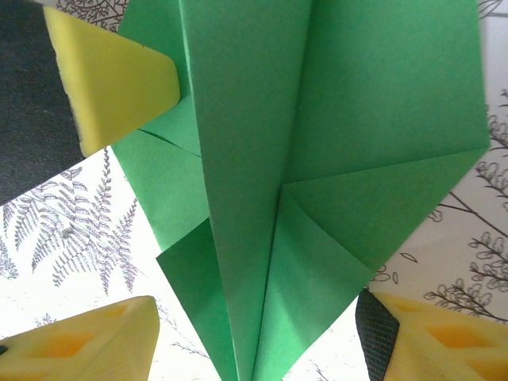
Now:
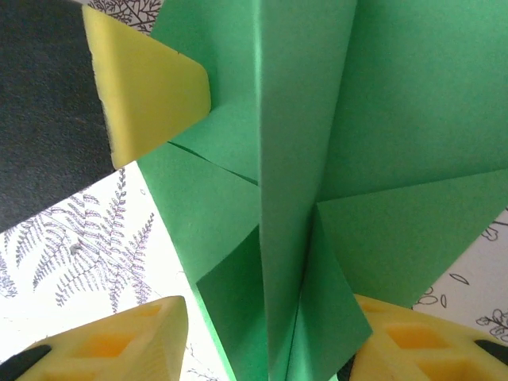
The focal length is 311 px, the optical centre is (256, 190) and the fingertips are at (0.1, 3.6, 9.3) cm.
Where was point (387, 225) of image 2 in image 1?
[342, 208]
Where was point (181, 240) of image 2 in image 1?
[157, 221]
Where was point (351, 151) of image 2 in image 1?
[312, 136]
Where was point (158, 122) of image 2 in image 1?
[125, 114]
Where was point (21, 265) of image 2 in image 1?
[20, 248]
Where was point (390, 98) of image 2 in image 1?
[346, 87]
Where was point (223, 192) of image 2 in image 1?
[194, 176]
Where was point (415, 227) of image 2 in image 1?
[369, 209]
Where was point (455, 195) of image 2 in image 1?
[404, 179]
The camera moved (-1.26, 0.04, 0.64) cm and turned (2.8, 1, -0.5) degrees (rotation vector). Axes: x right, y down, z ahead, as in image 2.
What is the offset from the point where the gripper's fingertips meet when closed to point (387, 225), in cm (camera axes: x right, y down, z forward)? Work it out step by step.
In image 1: (342, 208)
Lens distortion: small
Corrected for the turn = (342, 208) rotated by (-2.8, -1, 0.5) degrees = (336, 224)
Disparity in x = 336 - 387 = -51 px
Pixels from centre = 336 - 256 = 80 px
Depth = (focal length * move right - pixels from centre * move ahead) / disparity = (311 * (-1.26) - 80 * 0.64) / (-51) = (-391.86 - 51.2) / (-51) = -443.06 / (-51) = 8.7 cm
Right of the camera = (x - centre x) * depth / focal length = (387 - 256) * 8.7 / 311 = 3.7 cm
Down from the camera = (y - centre y) * depth / focal length = (225 - 190) * 8.7 / 311 = 1.0 cm
From the fingertips = (right, down, depth) - fingertips = (3.7, 1.0, 8.7) - (0.1, 3.6, 9.3) = (3.6, -2.6, -0.6) cm
Between the fingers? no
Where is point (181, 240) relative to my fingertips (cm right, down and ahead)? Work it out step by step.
In image 1: (157, 221)
Lens distortion: small
Corrected for the turn = (157, 221) rotated by (-2.8, -1, 0.5) degrees = (150, 236)
Disparity in x = 150 - 181 = -31 px
Pixels from centre = 150 - 256 = -106 px
Depth = (focal length * move right - pixels from centre * move ahead) / disparity = (311 * (-1.26) - (-106) * 0.64) / (-31) = (-391.86 - (-67.84)) / (-31) = -324.02 / (-31) = 10.5 cm
Right of the camera = (x - centre x) * depth / focal length = (181 - 256) * 10.5 / 311 = -2.5 cm
Down from the camera = (y - centre y) * depth / focal length = (240 - 190) * 10.5 / 311 = 1.7 cm
From the fingertips = (right, down, depth) - fingertips = (-2.5, 1.7, 10.5) - (0.1, 3.6, 9.3) = (-2.6, -1.9, 1.2) cm
Between the fingers? no
